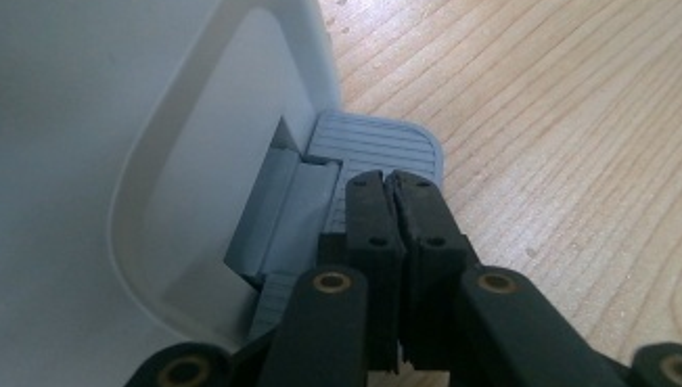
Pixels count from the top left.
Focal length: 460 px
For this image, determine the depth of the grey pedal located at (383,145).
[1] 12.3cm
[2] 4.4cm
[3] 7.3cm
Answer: 1
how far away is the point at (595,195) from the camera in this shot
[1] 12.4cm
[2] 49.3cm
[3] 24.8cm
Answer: 1
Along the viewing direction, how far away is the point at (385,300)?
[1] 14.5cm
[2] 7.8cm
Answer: 2
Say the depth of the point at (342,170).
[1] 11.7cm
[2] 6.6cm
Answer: 1
